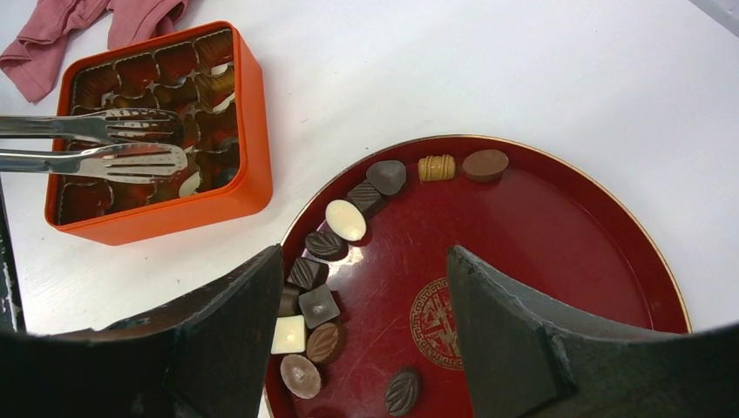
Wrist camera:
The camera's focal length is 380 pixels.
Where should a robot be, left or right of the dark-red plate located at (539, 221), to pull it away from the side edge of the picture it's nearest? left
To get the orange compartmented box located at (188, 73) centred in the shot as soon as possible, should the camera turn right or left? left
